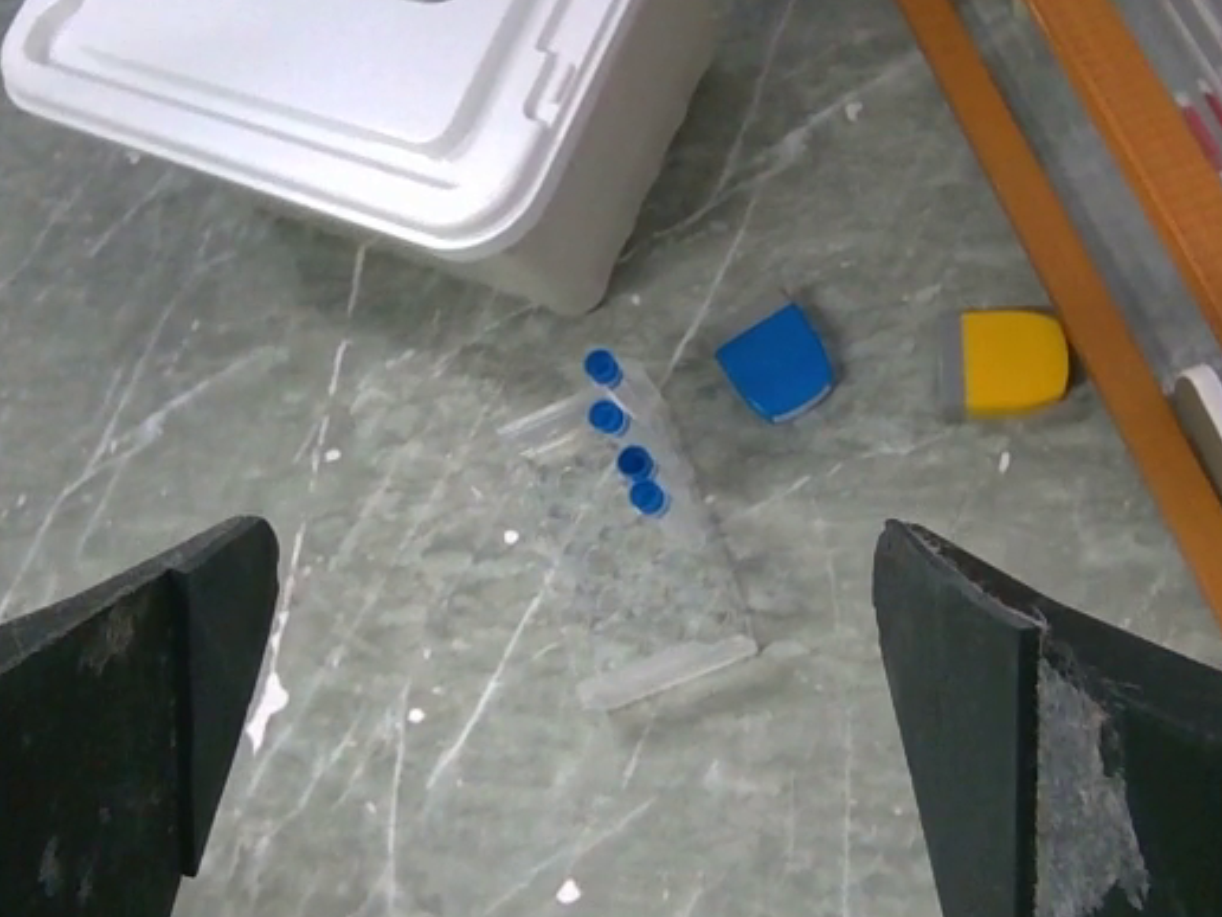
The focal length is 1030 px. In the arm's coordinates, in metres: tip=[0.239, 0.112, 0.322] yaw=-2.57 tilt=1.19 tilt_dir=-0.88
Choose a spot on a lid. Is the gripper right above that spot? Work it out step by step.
Lid: pixel (325, 22)
Where the gripper would land: (813, 670)
Gap right in the image ≈ -0.163 m
Gap up in the image ≈ 0.244 m
Image right, in the arm's axes = (cos(yaw), sin(yaw)) = (cos(-2.57), sin(-2.57)) = (-0.841, -0.541)
Image up, in the arm's axes = (-sin(yaw), cos(yaw)) = (0.541, -0.841)
Move = gap right × image right + gap up × image up = -0.163 × (-0.841, -0.541) + 0.244 × (0.541, -0.841) = (0.269, -0.117) m
New position = tip + move = (0.239, 0.112) + (0.269, -0.117) = (0.508, -0.005) m
Distance to move = √(0.269² + (-0.117)²) = 0.293 m
Lined up (within 0.02 m)? 0.293 ≥ 0.02, so no
